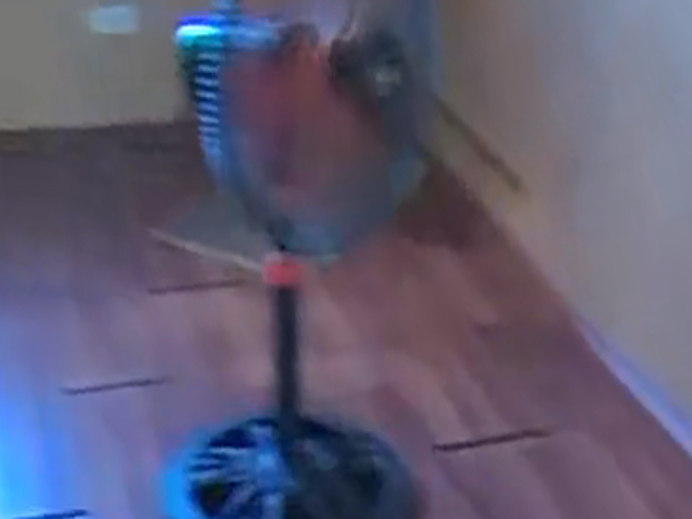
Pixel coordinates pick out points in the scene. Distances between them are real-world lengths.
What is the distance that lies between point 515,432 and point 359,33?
82.3cm

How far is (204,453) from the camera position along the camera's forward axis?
6.255ft

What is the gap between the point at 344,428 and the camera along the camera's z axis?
6.491 feet

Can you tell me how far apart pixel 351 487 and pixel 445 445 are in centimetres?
17.1

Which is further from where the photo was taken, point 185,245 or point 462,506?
point 185,245

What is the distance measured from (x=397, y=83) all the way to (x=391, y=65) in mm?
49

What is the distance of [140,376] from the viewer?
7.513 feet

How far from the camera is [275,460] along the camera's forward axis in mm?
1933

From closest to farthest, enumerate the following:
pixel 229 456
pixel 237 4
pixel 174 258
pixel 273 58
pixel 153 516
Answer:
pixel 237 4 < pixel 273 58 < pixel 153 516 < pixel 229 456 < pixel 174 258

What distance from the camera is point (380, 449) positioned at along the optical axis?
6.500 ft

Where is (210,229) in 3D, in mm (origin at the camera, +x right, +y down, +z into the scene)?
(-257, -56, 2353)

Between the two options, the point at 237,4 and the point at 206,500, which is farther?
the point at 206,500

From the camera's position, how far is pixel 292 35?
1.471 meters

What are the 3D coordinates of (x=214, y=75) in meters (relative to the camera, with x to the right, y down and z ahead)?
(-0.166, -0.232, 1.563)

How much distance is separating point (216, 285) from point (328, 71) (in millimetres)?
873

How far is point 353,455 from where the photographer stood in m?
1.960

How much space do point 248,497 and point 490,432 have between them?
0.419m

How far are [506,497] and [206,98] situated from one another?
0.822 m

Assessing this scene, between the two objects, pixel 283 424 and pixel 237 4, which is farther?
pixel 283 424

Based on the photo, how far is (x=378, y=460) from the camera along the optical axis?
1.968m

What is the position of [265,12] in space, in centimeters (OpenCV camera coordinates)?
(-9.0, -27.8, 139.8)

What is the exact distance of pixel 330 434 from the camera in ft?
6.444

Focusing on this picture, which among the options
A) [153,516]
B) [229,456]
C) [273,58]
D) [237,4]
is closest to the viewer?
[237,4]
